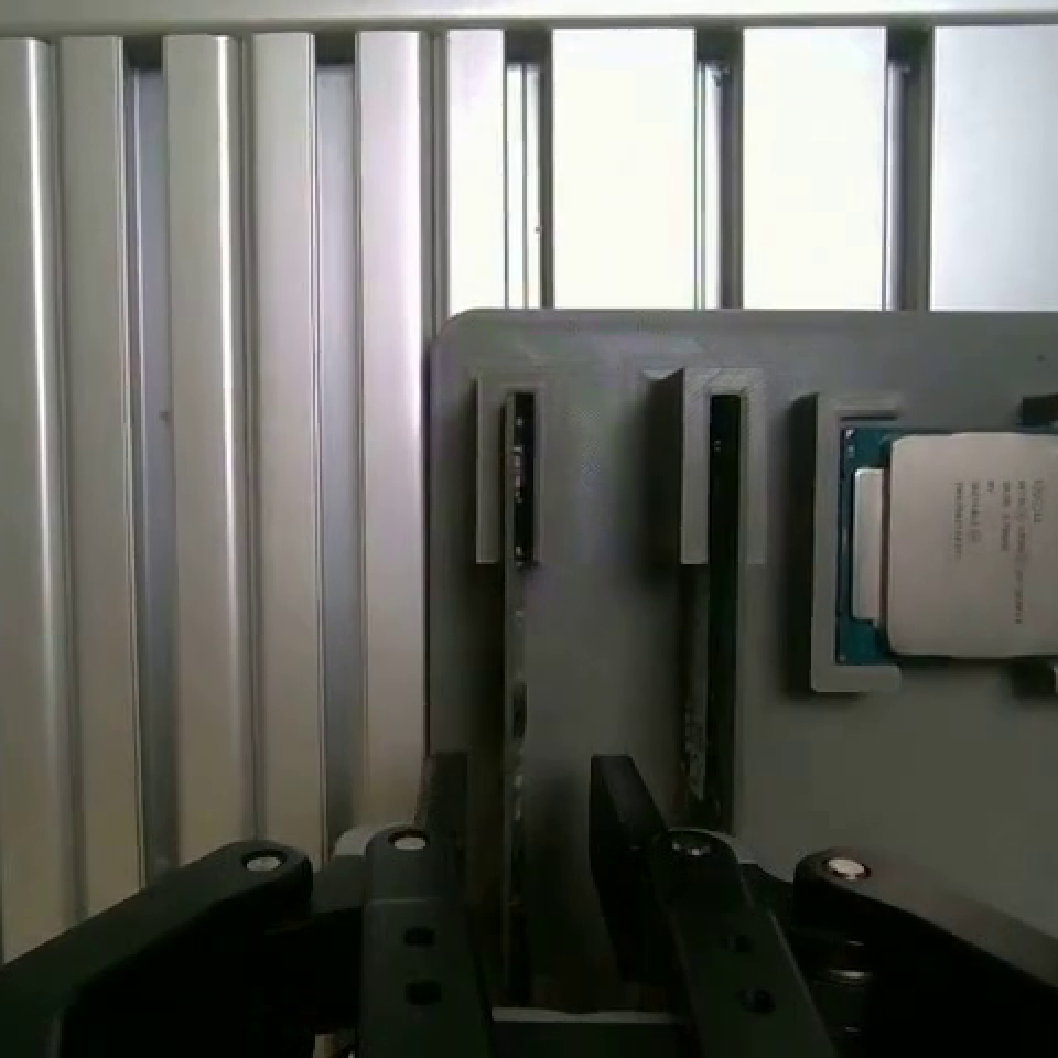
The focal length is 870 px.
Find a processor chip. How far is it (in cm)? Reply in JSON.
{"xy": [984, 530], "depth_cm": 16.1}
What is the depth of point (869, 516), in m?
0.163
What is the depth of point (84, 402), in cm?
18.4
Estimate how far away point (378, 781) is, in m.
0.185
